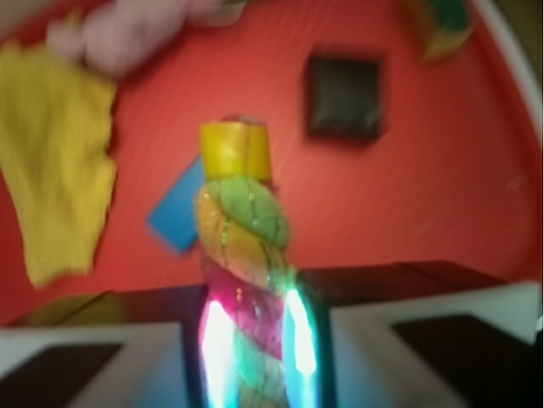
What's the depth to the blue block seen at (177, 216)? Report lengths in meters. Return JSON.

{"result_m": 0.162}

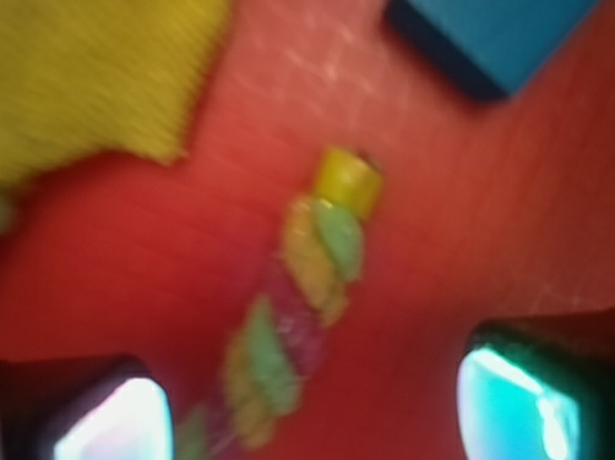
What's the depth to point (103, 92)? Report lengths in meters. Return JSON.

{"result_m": 0.082}

